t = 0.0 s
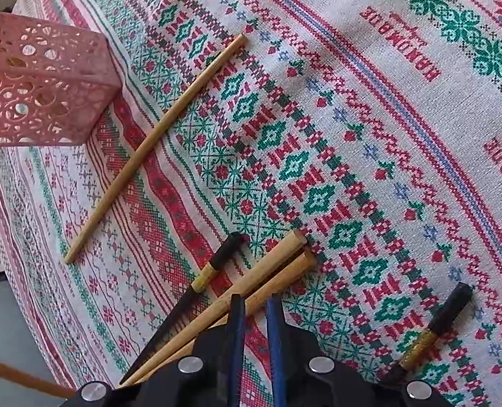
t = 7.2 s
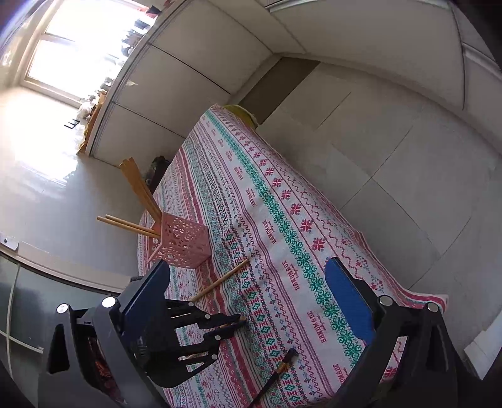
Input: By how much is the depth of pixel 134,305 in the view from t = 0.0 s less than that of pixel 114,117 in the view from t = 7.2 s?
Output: 25.8 inches
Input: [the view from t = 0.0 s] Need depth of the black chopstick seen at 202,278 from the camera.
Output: 6.3 inches
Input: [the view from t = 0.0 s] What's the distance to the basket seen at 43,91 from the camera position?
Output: 6.1 inches
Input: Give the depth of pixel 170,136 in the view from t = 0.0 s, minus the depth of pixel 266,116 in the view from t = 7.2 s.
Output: -28.3 inches
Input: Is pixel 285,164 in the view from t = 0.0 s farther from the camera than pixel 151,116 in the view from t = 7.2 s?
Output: no
